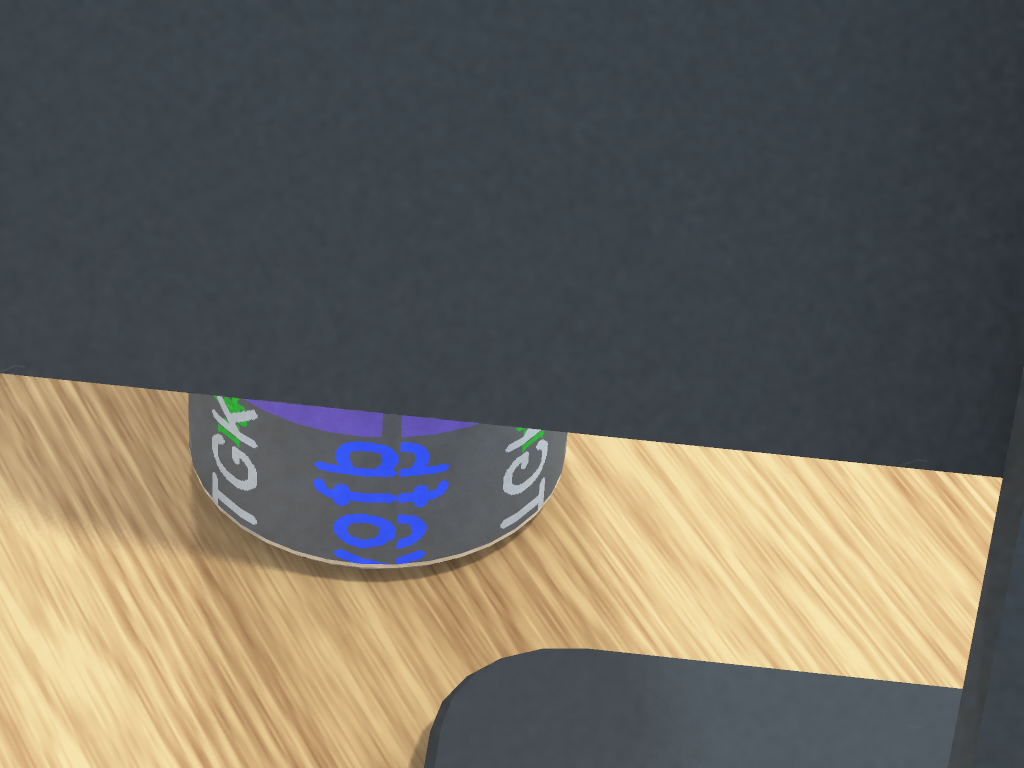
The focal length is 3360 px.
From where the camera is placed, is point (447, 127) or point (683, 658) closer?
point (447, 127)

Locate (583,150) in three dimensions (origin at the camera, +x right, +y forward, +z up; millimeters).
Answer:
(9, 436, 30)

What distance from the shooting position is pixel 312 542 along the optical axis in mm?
632

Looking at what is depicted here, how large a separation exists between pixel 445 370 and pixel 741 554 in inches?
7.76

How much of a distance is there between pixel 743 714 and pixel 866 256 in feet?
0.574

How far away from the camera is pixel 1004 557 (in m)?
0.449

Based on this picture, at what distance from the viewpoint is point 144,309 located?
18.12 inches

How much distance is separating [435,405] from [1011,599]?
0.084 m

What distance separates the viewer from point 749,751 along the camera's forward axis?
1.945 ft

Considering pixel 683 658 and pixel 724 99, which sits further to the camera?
pixel 683 658

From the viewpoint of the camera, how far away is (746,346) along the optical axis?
1.489 ft

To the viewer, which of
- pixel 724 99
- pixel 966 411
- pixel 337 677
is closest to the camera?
pixel 724 99

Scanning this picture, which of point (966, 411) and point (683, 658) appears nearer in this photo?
point (966, 411)

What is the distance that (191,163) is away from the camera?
0.444 metres

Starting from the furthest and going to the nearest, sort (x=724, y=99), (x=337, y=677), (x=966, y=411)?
(x=337, y=677), (x=966, y=411), (x=724, y=99)

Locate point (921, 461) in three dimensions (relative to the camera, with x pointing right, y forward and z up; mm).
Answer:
(56, 463, -11)

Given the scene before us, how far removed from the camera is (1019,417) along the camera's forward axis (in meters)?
0.448

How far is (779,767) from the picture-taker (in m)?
0.590

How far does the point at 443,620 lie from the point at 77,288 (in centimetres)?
18.6

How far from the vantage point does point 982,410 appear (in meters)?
0.457

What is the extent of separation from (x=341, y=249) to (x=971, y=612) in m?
0.227

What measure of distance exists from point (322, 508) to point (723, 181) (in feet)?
0.673

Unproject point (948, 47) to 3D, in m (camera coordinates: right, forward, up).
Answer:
(0.055, 0.421, 0.042)
